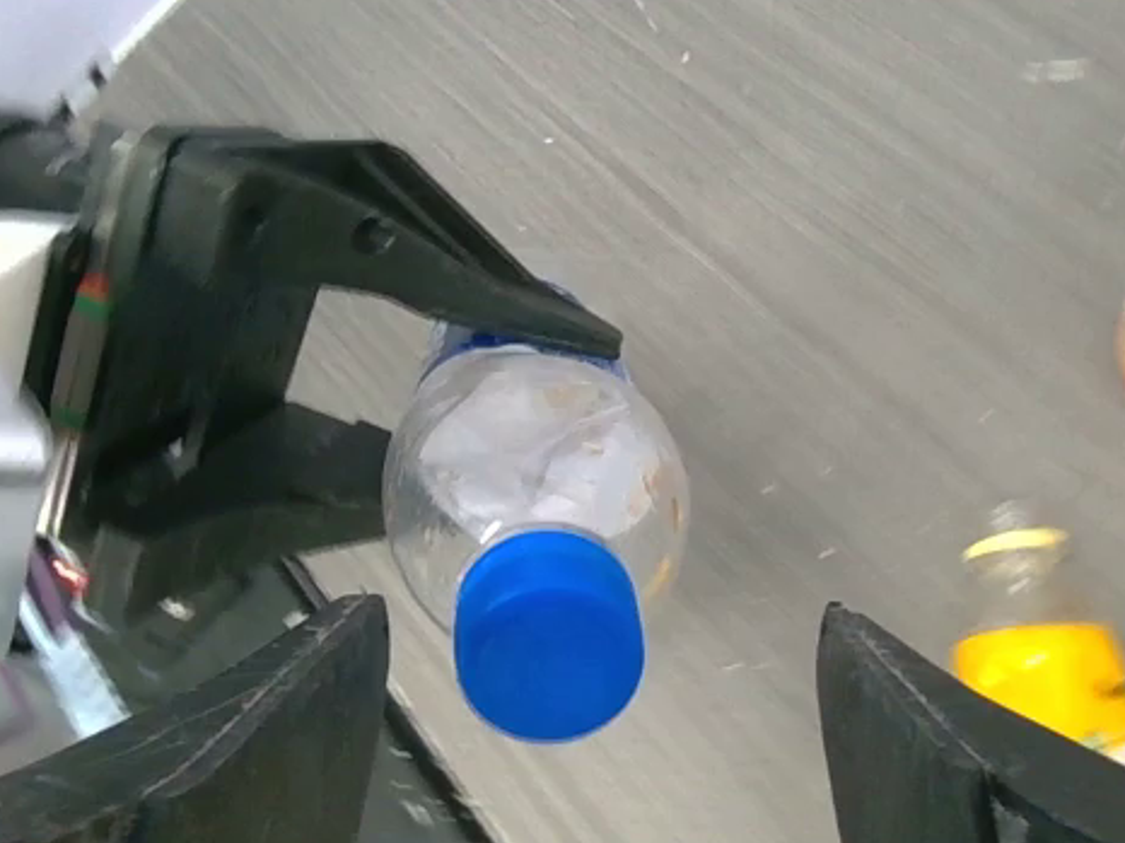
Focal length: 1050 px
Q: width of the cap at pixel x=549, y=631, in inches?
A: 1.2 inches
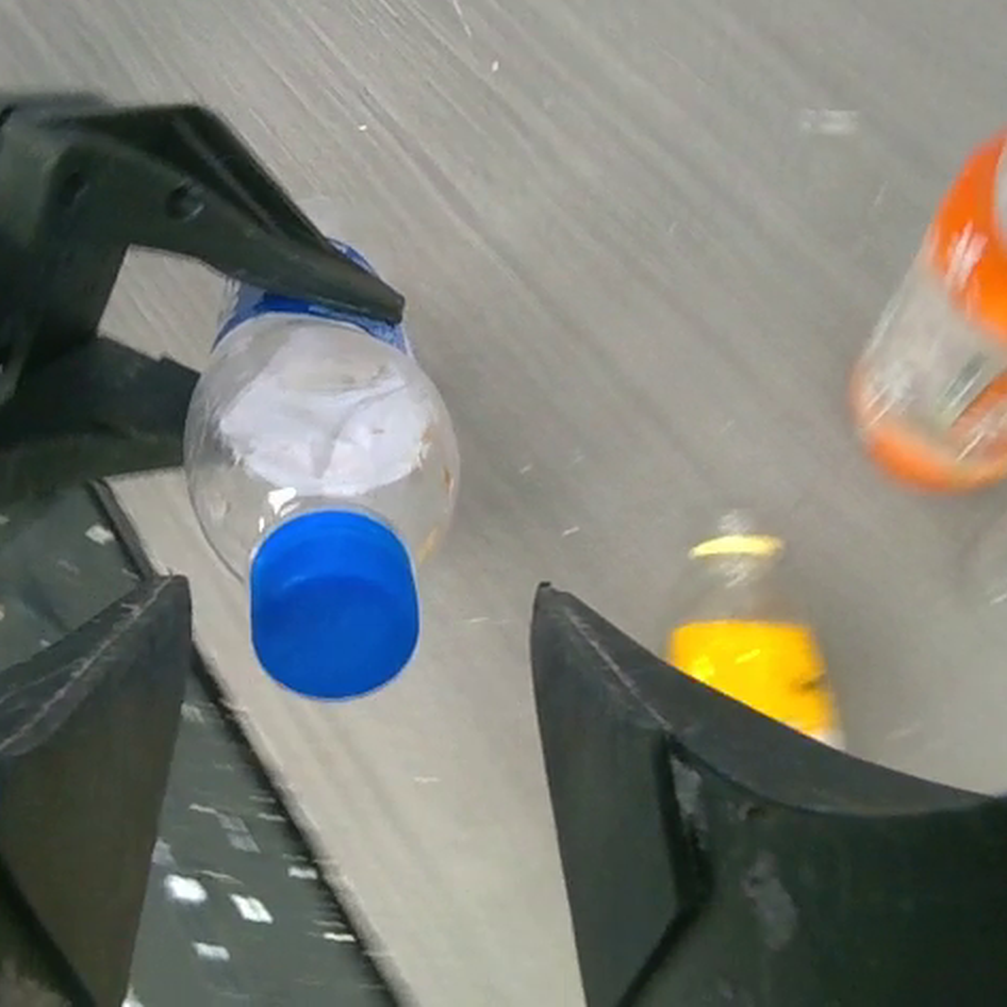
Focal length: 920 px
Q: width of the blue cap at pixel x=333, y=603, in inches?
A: 1.1 inches
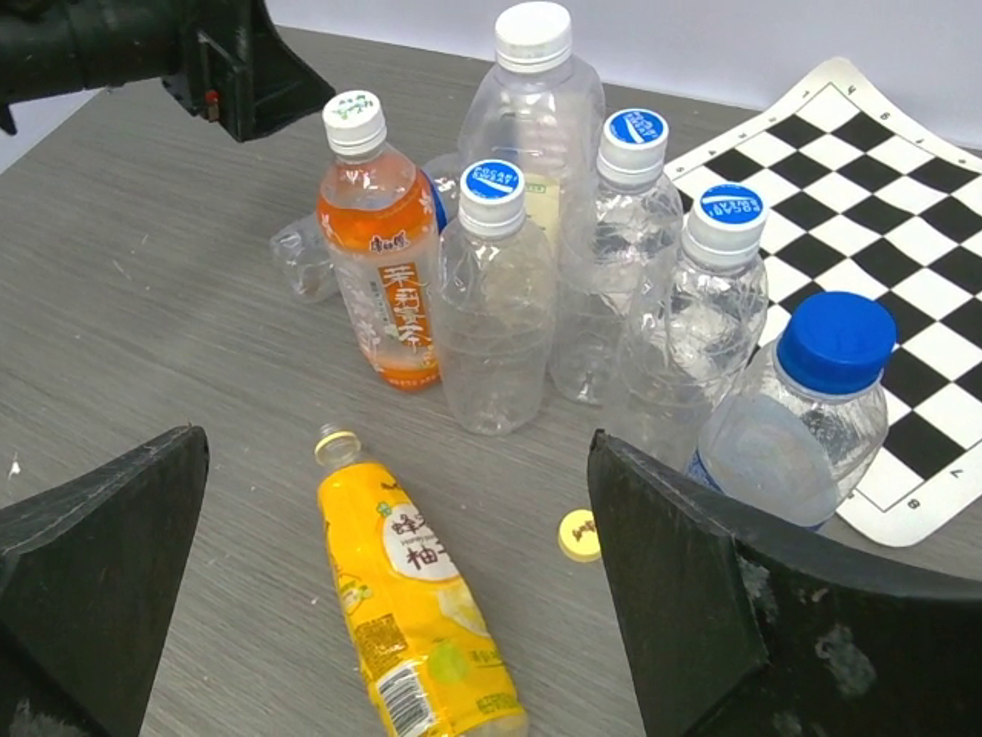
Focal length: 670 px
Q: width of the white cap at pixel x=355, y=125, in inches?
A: 1.1 inches
